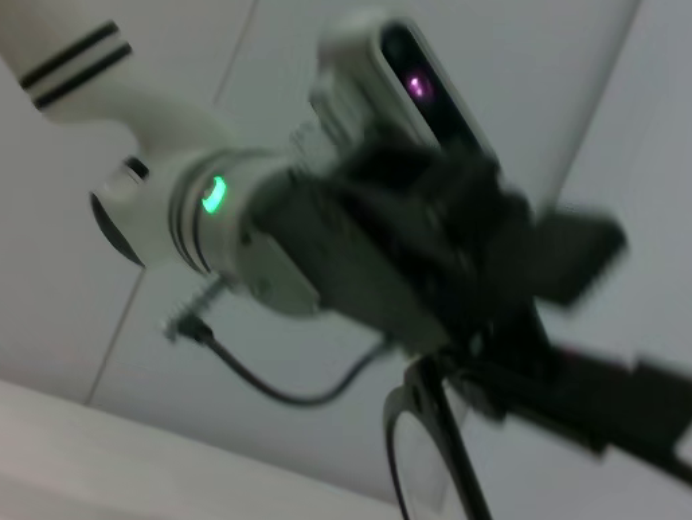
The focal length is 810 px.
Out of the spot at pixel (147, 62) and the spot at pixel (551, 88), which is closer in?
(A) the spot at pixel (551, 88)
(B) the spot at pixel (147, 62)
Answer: B
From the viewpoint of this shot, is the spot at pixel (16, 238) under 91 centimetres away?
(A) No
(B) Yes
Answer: B
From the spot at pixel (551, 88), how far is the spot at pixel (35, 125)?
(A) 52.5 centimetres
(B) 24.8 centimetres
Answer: A
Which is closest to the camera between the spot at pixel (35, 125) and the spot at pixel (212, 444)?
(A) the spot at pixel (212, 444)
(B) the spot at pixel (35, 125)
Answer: B
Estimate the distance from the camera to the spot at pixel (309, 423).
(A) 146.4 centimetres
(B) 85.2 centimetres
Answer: B
